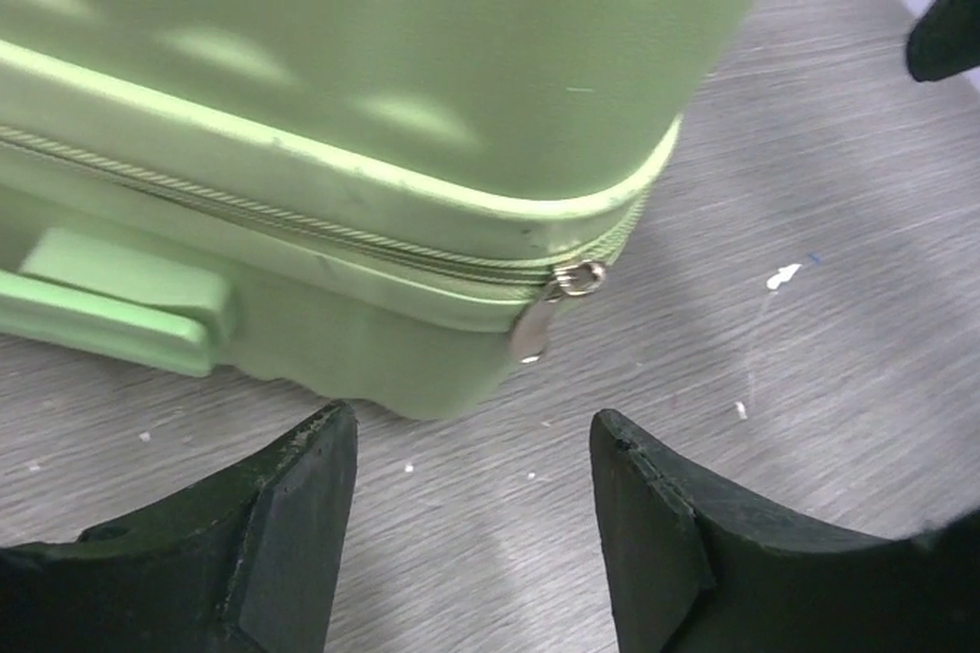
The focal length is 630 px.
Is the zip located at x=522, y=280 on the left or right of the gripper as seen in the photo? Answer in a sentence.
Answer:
I'm going with right.
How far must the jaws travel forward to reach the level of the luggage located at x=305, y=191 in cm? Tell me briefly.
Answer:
About 1.8 centimeters, forward only.
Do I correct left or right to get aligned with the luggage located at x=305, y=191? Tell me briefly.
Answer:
Going by the photo, left.
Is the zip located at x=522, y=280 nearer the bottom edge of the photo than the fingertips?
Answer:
No.
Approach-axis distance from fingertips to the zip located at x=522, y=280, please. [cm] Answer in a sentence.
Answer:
The zip located at x=522, y=280 is 1.5 centimeters ahead.
